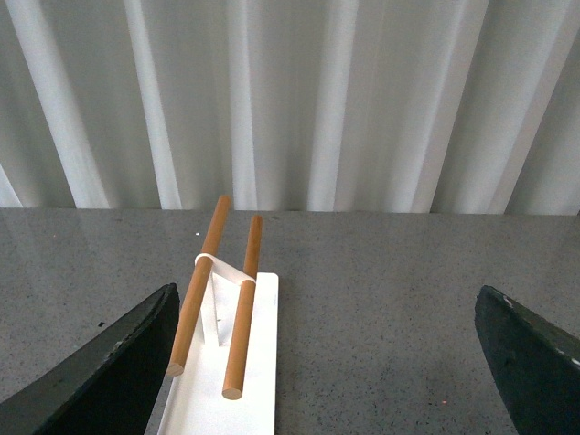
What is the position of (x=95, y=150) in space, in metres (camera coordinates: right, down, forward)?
(-0.334, -0.116, 0.626)

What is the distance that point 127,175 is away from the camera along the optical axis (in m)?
0.687

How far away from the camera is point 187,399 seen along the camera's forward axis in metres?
0.365

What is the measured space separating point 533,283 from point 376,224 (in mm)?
263

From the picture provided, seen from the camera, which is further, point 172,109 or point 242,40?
point 172,109

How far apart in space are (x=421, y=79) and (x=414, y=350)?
0.424 meters

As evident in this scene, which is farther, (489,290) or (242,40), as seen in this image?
(242,40)

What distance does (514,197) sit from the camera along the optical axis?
0.747 m

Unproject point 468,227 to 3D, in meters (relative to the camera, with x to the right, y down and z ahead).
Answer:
(0.339, 0.018, 0.687)

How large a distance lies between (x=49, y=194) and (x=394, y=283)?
2.149 ft

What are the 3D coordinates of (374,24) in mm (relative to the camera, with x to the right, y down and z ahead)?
(125, -285, 538)

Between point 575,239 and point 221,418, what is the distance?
689 millimetres

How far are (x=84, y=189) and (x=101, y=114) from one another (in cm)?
14.3

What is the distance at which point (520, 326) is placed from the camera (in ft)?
0.268

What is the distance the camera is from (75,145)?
0.612 m

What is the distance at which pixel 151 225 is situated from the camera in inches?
25.26

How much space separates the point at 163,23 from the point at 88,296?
0.397 metres

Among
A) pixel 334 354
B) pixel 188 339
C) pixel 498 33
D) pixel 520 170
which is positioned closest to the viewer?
pixel 188 339

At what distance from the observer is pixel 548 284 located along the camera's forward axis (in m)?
0.549

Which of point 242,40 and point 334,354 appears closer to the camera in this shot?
point 334,354

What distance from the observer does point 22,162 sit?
647 mm

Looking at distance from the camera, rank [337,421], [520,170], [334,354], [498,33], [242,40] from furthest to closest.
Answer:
[520,170]
[498,33]
[242,40]
[334,354]
[337,421]

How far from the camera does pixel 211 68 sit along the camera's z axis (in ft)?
1.928
